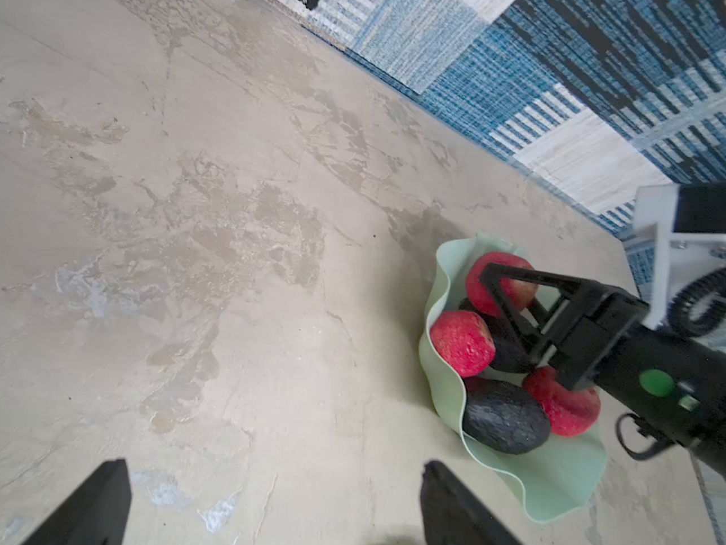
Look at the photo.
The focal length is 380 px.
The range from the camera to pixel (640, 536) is 530 mm.
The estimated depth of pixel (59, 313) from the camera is 190 mm.
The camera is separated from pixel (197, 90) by 309 mm.
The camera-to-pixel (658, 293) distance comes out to 308 mm.
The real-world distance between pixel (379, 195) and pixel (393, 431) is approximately 223 mm.
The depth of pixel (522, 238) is 604 mm.
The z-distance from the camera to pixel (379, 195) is 425 mm.
